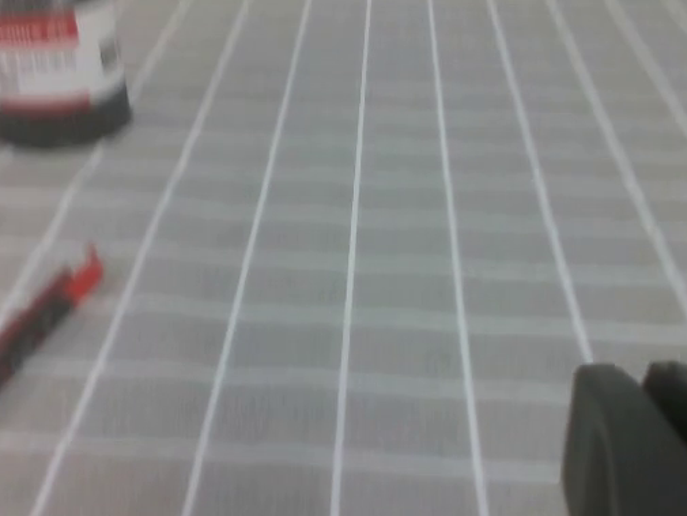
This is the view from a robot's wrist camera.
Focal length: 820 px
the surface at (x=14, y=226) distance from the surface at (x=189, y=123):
12.8cm
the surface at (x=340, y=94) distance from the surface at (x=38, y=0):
18.5cm
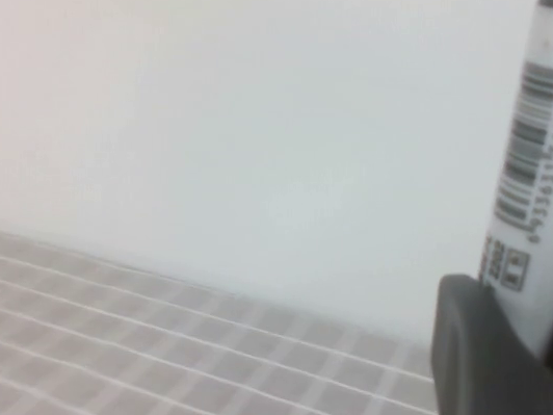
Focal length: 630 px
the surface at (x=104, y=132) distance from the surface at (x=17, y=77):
11.8cm
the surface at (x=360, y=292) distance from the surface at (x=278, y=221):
10.4cm
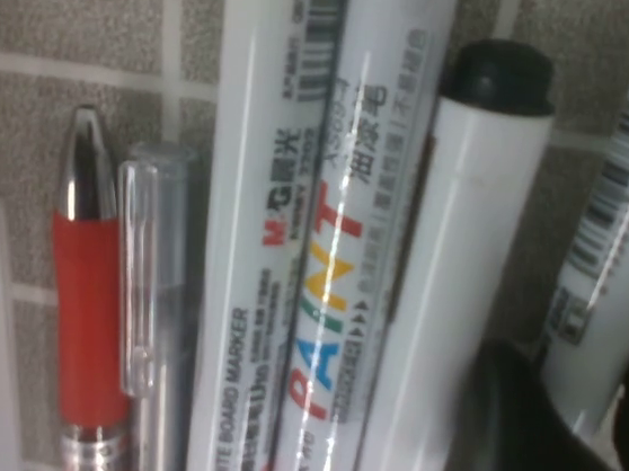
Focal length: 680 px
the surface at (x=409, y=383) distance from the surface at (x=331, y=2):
5.9cm
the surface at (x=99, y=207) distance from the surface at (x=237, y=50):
3.7cm
